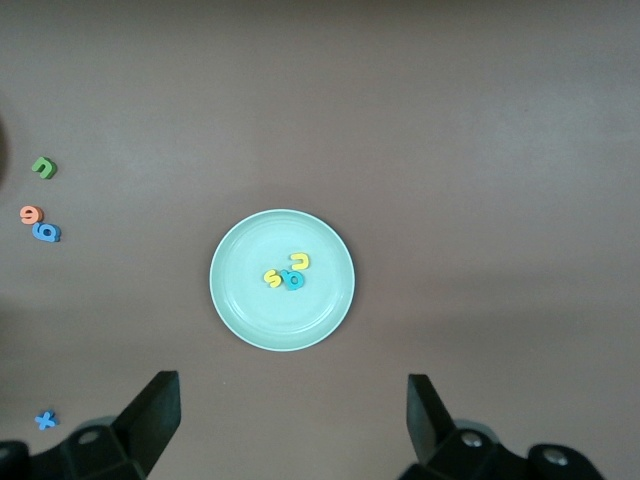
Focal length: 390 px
is the point at [119, 331] further away than 91 centimetres from cam No
Work out how much farther the green plate at [240, 310] lies from the camera than the point at [121, 457] does. Use cm. Roughly is fine. Spell it out. Forty-five centimetres
From where this photo was taken, how far away is the point at [310, 168]? Use cm. Roughly is fine. Spell it out. Fifty-four centimetres
Along the viewing direction, how far away is the point at [121, 56]? Use cm. Roughly is fine. Spell it out. Fifty-three centimetres
Depth to the point at [334, 267], please. Use cm. Roughly is fine. Spell it out. Fifty-four centimetres
Give the depth of the point at [623, 166] relative to the camera. Use cm. Roughly is fine. Spell it out. Fifty-four centimetres
Need depth of the point at [620, 106] from the camera. Use cm. Roughly is fine. Spell it out. Fifty-three centimetres
Distance of the point at [623, 166] relative to the green plate at [240, 310]? Use cm. Roughly is fine. Spell it out. Fifty-eight centimetres
